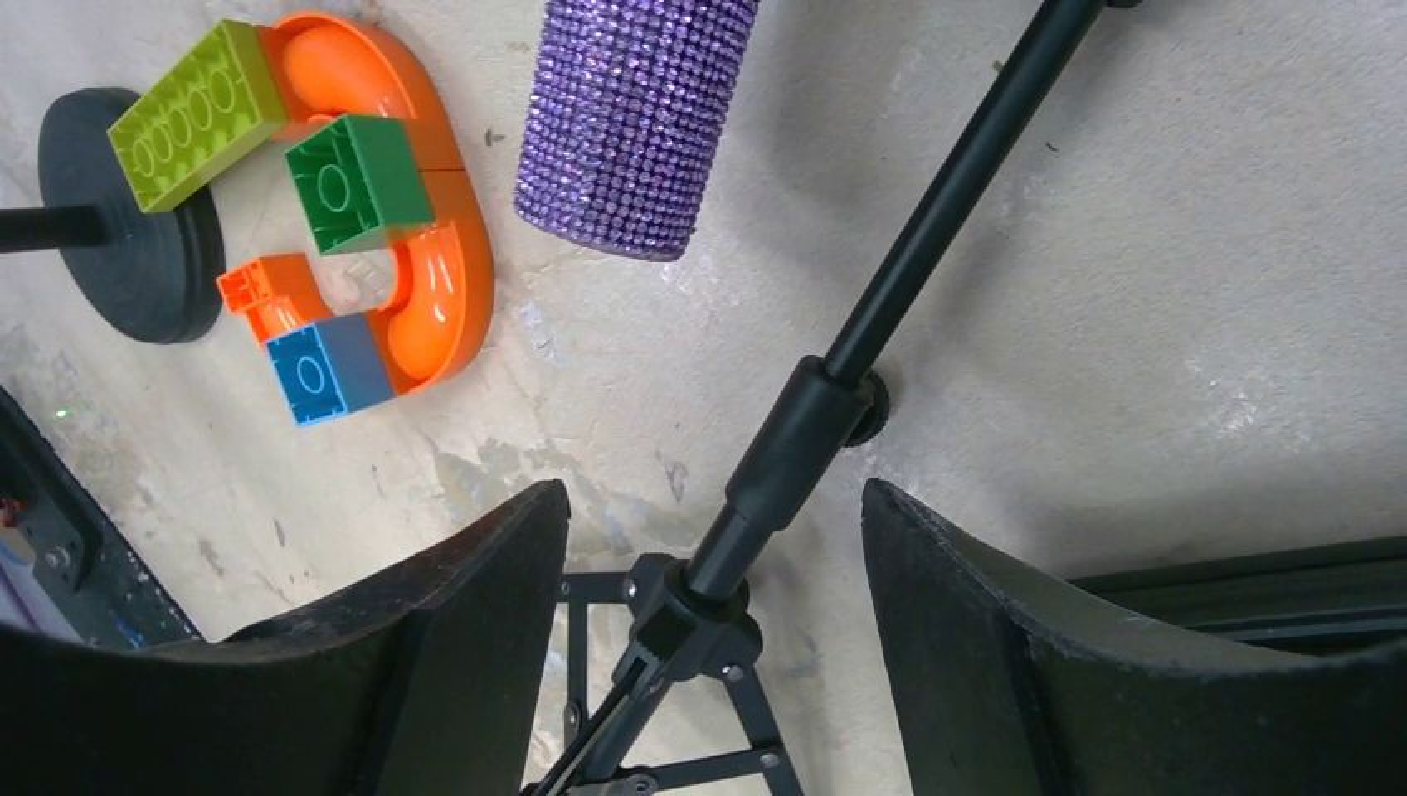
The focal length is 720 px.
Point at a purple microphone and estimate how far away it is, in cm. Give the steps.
Location: (637, 57)
Endpoints: (531, 101), (721, 133)
Apparent span = √((721 - 531)² + (133 - 101)²) = 193 px
Physical span ≈ 3.5 cm
Depth = focal length · physical span / apparent span = 720 · 3.5 / 193 = 13.1 cm
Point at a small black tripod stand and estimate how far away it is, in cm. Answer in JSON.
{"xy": [696, 637], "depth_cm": 18.4}
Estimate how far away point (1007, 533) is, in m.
0.187
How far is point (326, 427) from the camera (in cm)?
30.7
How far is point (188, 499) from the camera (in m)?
0.384
